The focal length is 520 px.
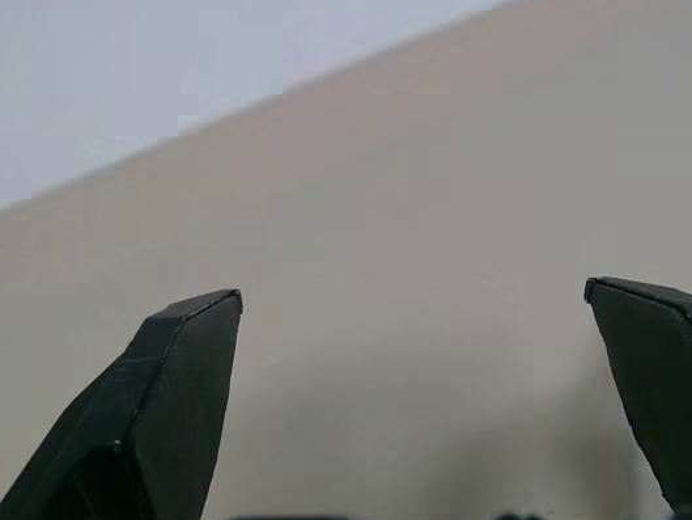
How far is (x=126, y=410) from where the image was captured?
6.3 centimetres

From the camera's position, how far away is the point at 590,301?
0.338 feet

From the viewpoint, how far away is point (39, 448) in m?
0.06

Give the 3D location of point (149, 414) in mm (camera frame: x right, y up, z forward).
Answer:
(-24, -19, 65)

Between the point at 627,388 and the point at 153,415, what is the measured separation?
77mm

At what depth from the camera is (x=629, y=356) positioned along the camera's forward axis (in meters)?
0.09

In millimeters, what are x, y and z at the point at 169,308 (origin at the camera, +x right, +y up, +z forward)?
(-32, -9, 95)

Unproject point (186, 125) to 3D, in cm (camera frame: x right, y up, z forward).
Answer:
(-15.9, 13.5, 51.7)

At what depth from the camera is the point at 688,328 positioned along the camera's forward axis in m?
0.07

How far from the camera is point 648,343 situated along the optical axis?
81mm

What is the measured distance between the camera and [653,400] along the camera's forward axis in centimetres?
8.0

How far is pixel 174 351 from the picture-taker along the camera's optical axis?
7.3 centimetres

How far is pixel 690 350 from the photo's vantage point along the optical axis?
70 millimetres
